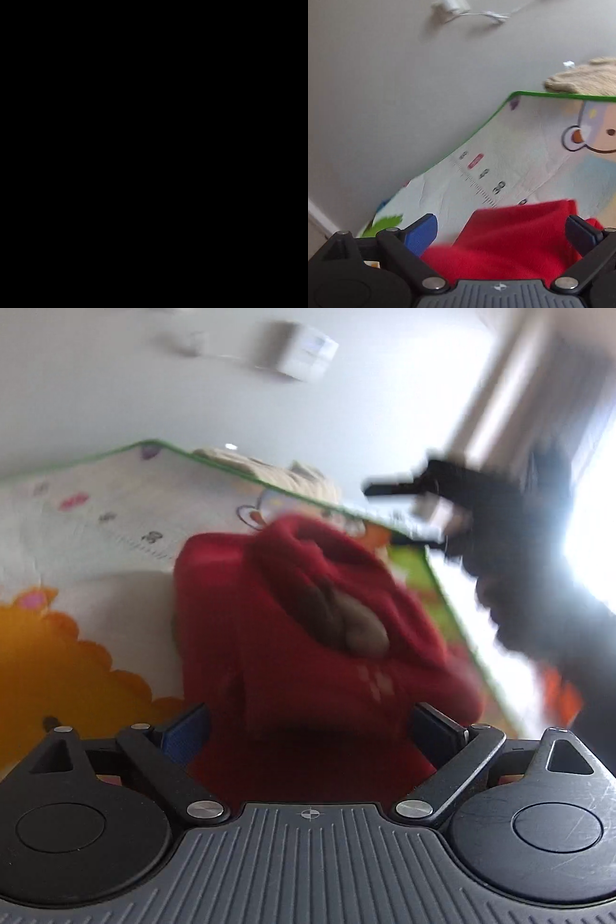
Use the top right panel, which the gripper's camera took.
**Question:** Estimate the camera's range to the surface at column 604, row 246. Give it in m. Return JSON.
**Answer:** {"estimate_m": 0.068}

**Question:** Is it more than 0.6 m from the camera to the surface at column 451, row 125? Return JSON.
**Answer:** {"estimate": true}

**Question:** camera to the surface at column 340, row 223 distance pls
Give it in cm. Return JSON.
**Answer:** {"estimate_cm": 139.6}

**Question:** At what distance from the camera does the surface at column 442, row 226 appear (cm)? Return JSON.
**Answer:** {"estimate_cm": 50.2}

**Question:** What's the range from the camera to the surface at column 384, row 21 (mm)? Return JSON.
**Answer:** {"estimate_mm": 697}

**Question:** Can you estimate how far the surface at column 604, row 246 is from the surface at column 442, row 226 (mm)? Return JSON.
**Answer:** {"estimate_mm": 464}

